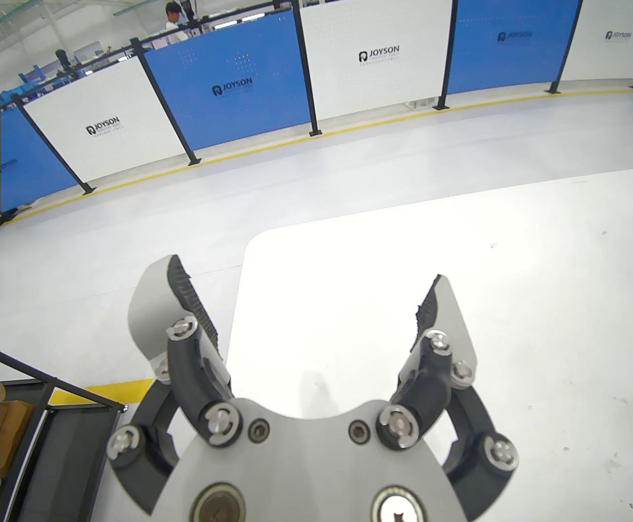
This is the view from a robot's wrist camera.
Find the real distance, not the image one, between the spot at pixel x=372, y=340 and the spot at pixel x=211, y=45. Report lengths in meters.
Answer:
2.89
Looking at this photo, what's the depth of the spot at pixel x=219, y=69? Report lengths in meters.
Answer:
2.15
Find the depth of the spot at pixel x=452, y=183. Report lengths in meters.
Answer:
1.60
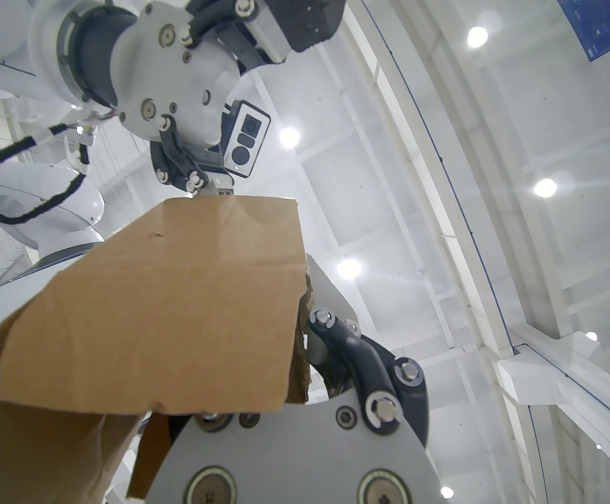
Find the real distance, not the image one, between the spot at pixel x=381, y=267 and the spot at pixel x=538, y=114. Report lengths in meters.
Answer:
3.47
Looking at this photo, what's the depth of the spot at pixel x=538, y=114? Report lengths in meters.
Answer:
3.03
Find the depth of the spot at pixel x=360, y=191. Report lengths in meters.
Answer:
4.78
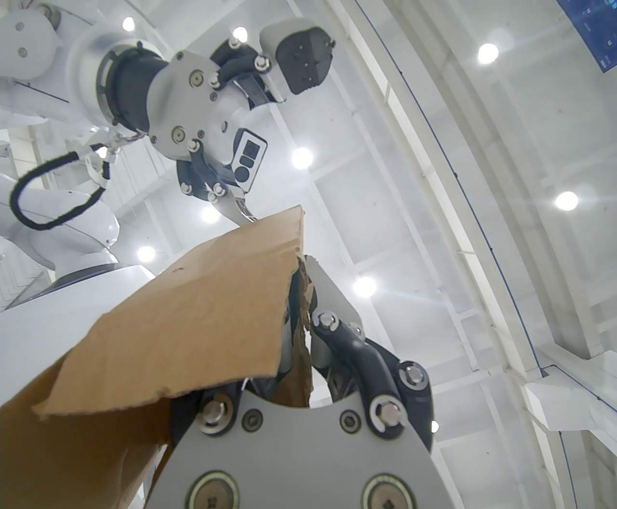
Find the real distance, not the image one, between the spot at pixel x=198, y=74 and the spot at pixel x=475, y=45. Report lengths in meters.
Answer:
5.58
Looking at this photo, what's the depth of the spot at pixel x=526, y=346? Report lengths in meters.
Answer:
3.59
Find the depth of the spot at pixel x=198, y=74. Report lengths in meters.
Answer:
0.15
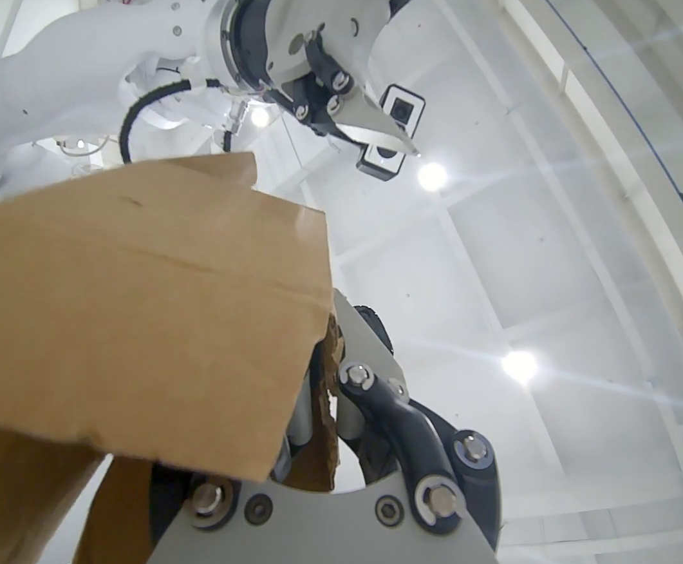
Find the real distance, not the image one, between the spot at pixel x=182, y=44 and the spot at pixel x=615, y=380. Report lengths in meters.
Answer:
5.14
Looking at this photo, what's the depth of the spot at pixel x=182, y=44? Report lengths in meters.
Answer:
0.23
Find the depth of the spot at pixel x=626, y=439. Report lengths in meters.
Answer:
3.57
